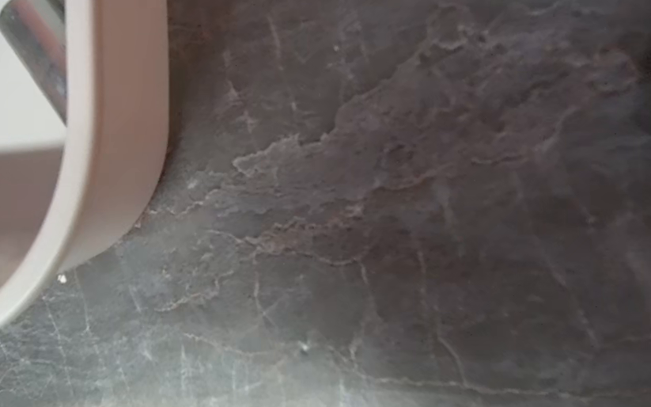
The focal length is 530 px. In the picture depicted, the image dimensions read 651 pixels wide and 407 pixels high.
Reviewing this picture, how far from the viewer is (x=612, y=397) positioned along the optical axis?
0.146 meters

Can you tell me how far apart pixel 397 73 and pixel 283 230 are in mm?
50

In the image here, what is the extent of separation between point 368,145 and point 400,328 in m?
0.046

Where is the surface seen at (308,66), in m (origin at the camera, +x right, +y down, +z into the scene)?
(-0.006, -0.035, 0.151)

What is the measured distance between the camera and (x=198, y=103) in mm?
155

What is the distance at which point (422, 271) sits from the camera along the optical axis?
0.493 ft

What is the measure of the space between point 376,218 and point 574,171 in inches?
1.83

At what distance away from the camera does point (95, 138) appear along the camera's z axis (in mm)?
90

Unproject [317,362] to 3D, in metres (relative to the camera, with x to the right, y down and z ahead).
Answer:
(-0.004, 0.042, 0.155)

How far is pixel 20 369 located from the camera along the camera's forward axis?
0.168m

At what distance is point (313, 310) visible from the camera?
15.4 centimetres

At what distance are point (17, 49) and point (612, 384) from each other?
0.181 m

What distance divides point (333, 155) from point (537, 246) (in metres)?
0.054

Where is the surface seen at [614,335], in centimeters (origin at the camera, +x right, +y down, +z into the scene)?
(6.5, 2.9, 14.6)

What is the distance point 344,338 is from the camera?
15.4 centimetres

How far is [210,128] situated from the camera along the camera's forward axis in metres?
0.155

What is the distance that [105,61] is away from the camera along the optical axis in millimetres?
92

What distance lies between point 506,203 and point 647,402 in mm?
52
